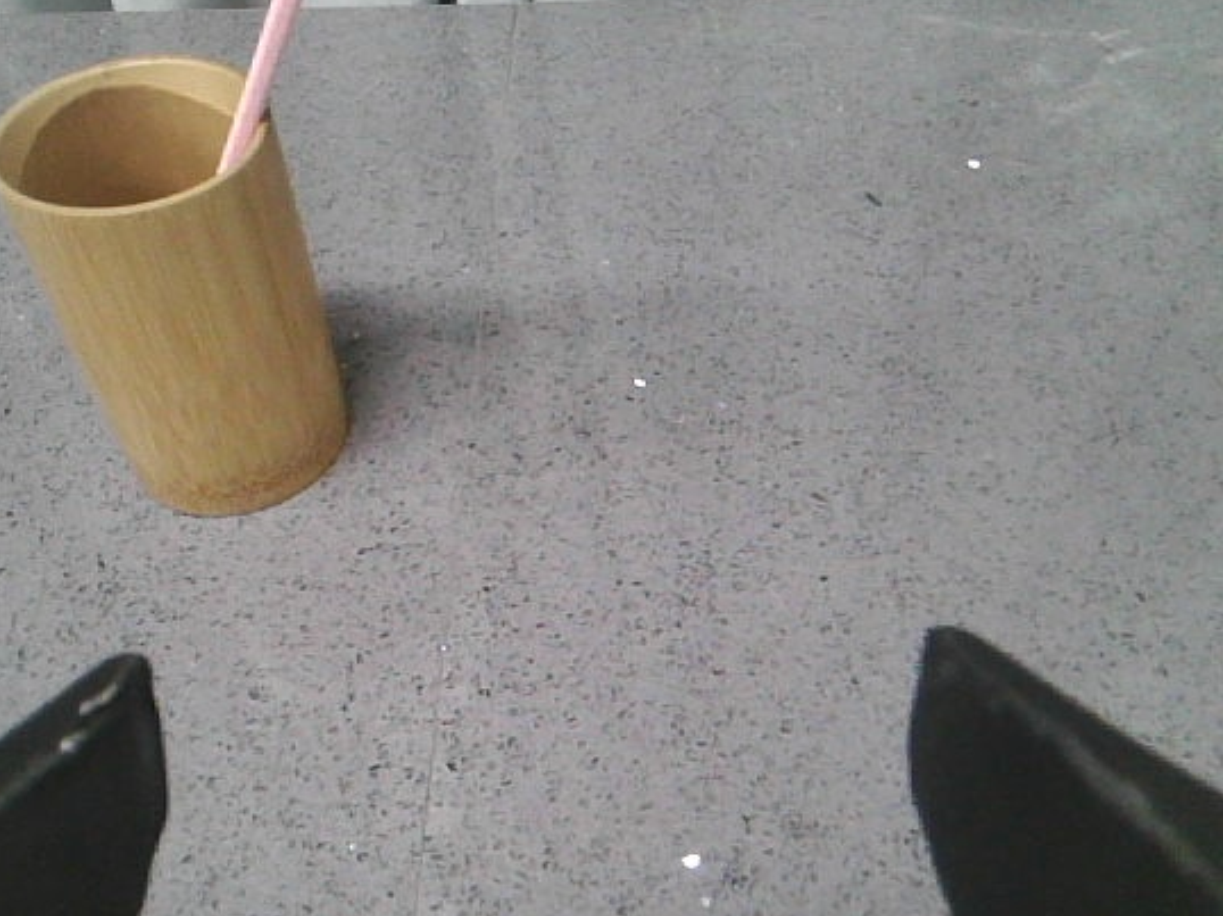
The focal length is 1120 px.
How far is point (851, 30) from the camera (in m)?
0.590
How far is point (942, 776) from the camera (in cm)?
10.8
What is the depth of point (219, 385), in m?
0.338
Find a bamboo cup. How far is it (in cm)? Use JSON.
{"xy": [176, 273], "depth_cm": 30.5}
